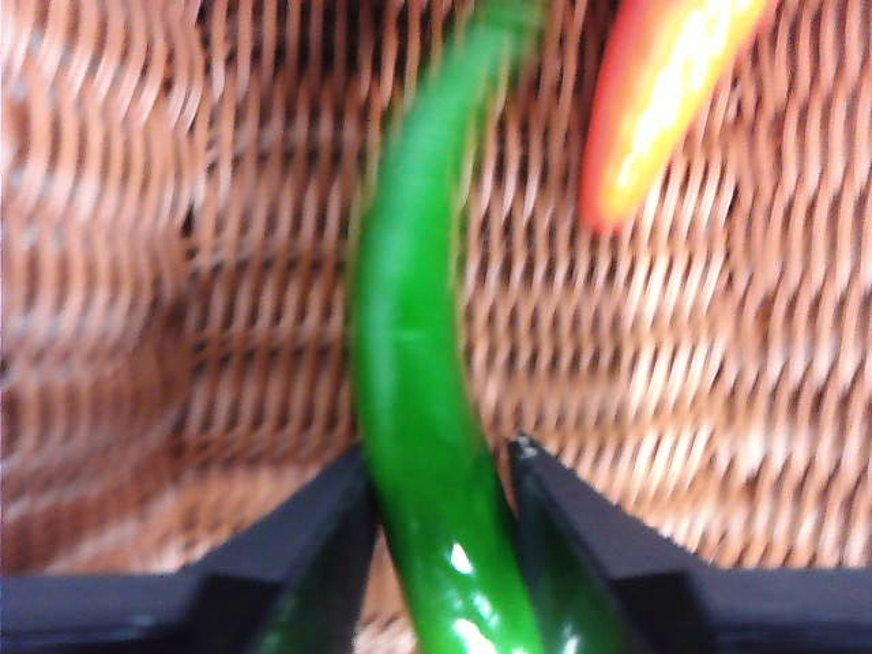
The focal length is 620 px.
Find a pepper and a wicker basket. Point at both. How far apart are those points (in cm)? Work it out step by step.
Pepper: pixel (671, 48), depth ≈ 13.7 cm
Wicker basket: pixel (192, 143), depth ≈ 14.4 cm
Offset in the image plane ≈ 11.0 cm
Depth offset = 14.4 - 13.7 = 0.7 cm
Total distance = sqrt(offset in the image plane^2 + depth offset^2) = sqrt(11.0^2 + 0.7^2) = 11.0 cm
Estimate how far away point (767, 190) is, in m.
0.17
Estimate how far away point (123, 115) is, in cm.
12.6
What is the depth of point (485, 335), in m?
0.16
